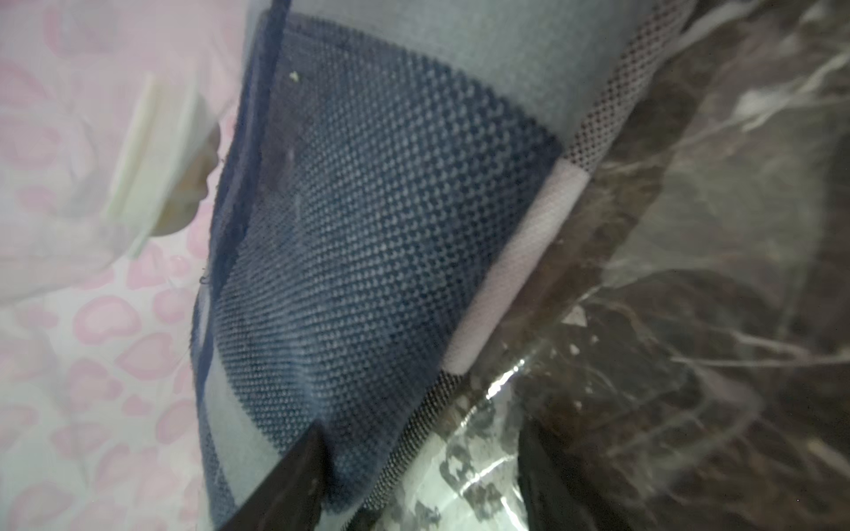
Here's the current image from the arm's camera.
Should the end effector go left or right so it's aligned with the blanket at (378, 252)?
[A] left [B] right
A
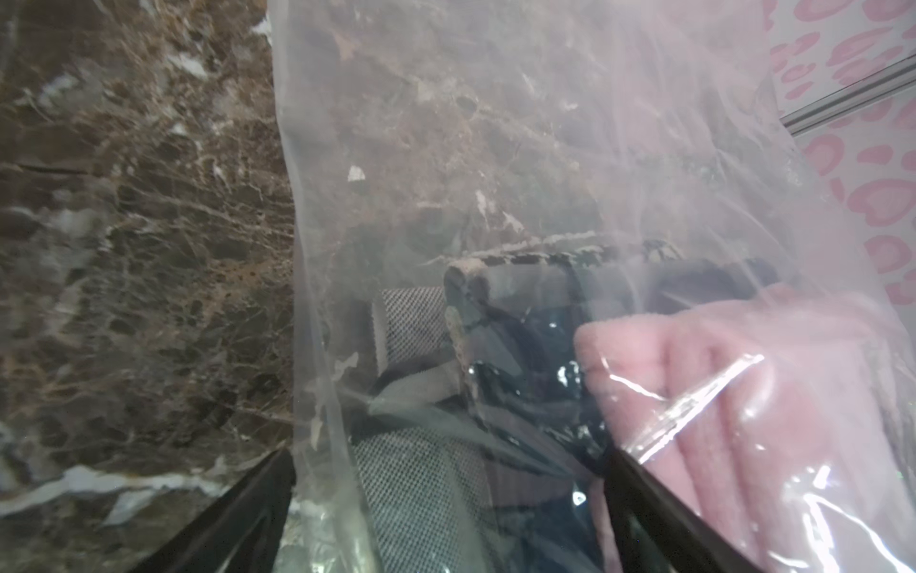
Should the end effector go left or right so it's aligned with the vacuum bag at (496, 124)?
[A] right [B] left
A
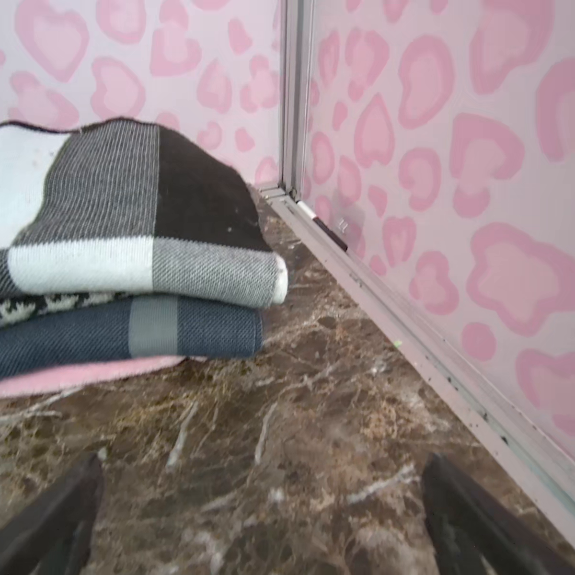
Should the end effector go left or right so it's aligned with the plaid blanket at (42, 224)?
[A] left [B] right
A
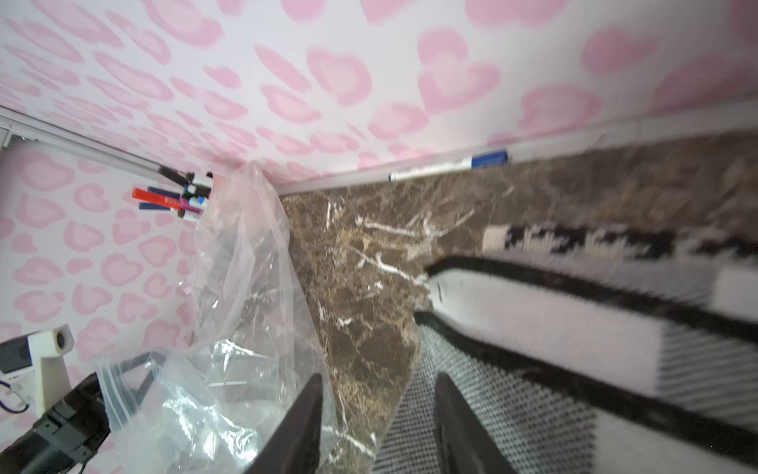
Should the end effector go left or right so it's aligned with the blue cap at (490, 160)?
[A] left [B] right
B
